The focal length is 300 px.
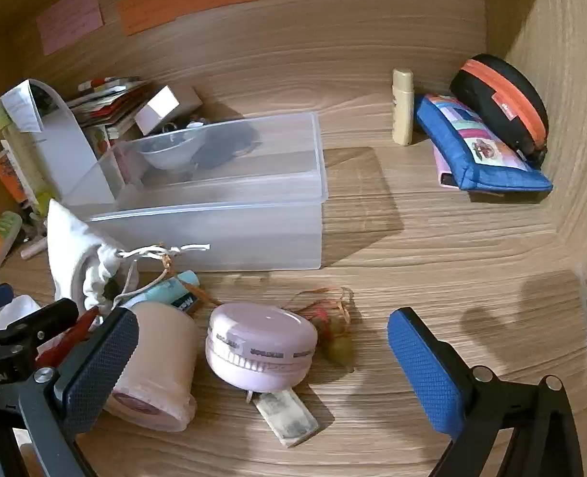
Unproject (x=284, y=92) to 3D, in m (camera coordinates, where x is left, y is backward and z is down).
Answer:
(0.008, -0.378, -0.202)

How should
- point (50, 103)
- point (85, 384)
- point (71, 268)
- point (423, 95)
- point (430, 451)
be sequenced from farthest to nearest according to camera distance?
point (423, 95), point (50, 103), point (71, 268), point (430, 451), point (85, 384)

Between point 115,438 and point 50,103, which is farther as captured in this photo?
point 50,103

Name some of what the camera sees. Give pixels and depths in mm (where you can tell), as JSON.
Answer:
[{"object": "pink round case", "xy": [262, 346], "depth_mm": 134}, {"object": "orange zip", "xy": [510, 91]}, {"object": "clear plastic bin", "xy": [219, 216]}, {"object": "blue pouch", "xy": [479, 149], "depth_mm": 238}, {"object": "small bowl", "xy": [171, 154], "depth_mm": 331}, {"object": "banknote", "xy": [289, 416], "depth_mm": 147}]

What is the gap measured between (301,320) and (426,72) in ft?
1.223

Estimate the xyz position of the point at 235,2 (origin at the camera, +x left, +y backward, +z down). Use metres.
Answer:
(0.065, -0.289, -0.305)

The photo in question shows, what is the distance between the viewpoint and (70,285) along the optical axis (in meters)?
0.180

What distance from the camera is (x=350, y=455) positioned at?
134mm

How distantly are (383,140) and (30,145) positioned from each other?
0.521 meters

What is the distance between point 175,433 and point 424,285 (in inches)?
8.06

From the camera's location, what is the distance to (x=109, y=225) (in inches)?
8.16

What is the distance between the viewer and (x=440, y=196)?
28.6 centimetres

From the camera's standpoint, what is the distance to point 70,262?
17.8 centimetres

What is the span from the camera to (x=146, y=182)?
1.183 feet

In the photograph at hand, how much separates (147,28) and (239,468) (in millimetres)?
495

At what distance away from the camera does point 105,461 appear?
126 millimetres

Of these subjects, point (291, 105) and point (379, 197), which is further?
point (291, 105)

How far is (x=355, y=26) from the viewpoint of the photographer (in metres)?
0.307
